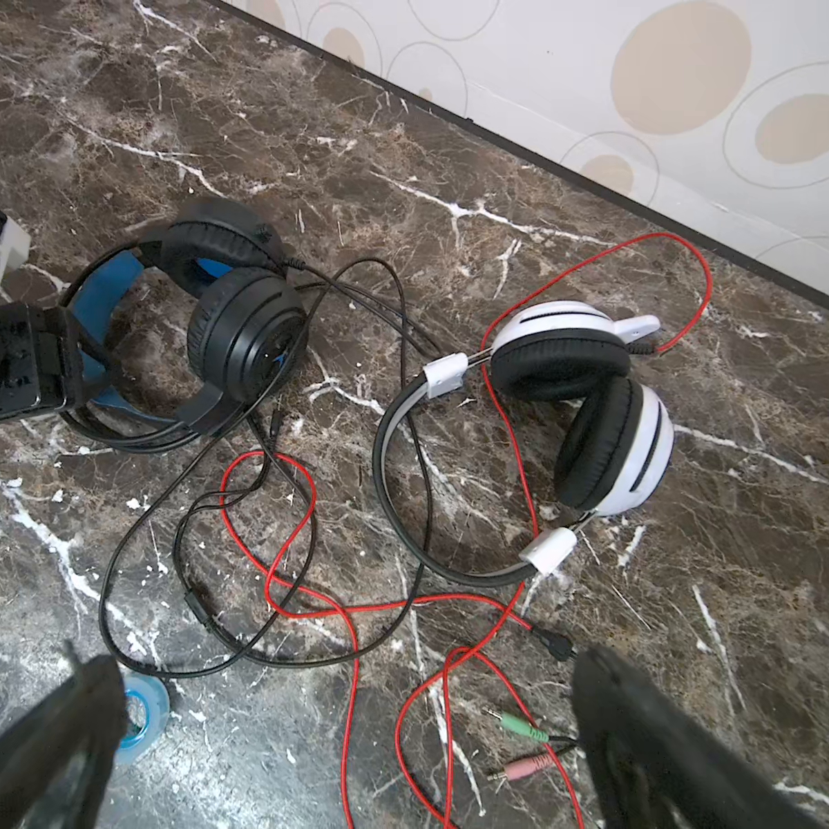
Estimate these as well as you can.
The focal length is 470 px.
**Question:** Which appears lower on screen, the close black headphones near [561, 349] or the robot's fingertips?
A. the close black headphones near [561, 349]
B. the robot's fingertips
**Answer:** B

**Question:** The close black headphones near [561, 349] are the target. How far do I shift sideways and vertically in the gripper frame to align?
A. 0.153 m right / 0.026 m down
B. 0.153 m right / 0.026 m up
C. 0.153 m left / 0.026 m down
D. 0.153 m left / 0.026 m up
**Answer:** A

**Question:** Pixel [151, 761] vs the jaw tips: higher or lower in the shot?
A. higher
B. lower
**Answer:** B

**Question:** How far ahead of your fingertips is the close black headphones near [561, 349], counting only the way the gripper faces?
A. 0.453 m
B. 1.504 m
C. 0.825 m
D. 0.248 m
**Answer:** D

